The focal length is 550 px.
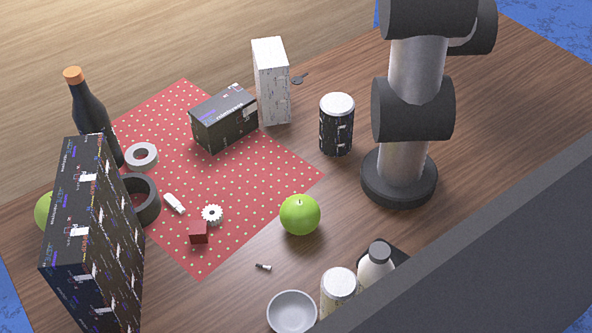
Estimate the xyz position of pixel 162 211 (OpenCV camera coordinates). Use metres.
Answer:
(-0.247, 0.083, 1.025)

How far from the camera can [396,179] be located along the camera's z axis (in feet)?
3.264

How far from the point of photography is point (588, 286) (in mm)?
1275

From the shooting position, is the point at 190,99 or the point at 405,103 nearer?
the point at 405,103

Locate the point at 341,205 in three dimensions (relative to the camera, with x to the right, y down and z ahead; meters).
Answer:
(0.084, 0.073, 1.025)

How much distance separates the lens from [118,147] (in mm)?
1074

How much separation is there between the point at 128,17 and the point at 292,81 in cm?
43.2

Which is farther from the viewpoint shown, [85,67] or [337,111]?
[85,67]

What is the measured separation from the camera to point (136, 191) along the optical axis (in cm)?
105.1

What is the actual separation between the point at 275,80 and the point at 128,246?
0.426 m

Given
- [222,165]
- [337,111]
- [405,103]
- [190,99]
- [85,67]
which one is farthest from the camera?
[85,67]

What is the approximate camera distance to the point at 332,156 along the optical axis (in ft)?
3.600

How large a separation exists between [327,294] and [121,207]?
33.8cm

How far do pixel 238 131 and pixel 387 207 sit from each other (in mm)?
338

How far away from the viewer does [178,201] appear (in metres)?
1.024

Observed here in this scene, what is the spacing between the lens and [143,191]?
104.7cm

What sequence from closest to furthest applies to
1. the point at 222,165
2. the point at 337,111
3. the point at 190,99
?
the point at 337,111 < the point at 222,165 < the point at 190,99

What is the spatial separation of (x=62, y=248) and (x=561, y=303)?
997 mm

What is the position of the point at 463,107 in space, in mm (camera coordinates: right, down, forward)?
(360, -126, 1191)

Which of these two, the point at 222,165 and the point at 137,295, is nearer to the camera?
the point at 137,295

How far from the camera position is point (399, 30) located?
0.772 m

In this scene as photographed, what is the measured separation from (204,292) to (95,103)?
387 millimetres

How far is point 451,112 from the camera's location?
0.866 meters
